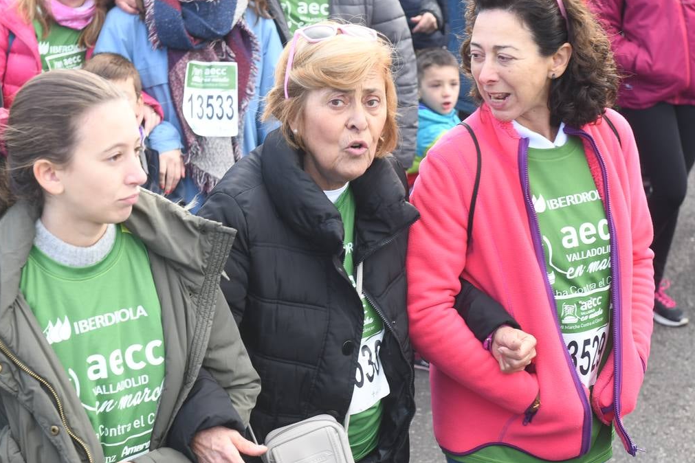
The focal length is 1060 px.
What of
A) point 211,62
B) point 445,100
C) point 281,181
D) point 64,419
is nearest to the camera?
point 64,419

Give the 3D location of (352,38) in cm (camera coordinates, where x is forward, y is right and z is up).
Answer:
(278, 1, 51)

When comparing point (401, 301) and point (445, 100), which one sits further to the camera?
point (445, 100)

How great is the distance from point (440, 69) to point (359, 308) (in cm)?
319

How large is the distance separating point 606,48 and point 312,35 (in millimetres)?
896

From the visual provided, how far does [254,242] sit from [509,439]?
2.98 ft

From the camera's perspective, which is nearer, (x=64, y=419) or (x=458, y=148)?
(x=64, y=419)

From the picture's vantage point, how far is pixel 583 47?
3001mm

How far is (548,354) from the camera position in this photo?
2884 mm

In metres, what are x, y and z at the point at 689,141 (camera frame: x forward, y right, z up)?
(5.97, 1.93, 0.51)

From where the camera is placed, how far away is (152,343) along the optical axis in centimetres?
248

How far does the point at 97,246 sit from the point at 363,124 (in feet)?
2.50

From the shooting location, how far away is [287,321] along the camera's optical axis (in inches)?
107

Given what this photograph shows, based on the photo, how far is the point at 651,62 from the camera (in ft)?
18.4

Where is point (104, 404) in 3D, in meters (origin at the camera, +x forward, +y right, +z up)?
(2.42, -0.56, -0.40)

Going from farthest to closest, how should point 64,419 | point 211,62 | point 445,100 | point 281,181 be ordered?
point 445,100 → point 211,62 → point 281,181 → point 64,419

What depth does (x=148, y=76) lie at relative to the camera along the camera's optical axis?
459cm

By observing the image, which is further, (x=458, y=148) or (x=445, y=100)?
(x=445, y=100)

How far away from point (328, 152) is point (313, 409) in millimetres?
680

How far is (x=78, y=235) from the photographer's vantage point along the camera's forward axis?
8.00 ft

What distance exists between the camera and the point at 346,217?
2.89 m

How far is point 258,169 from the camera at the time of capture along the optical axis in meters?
2.82

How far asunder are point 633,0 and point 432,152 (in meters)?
3.10
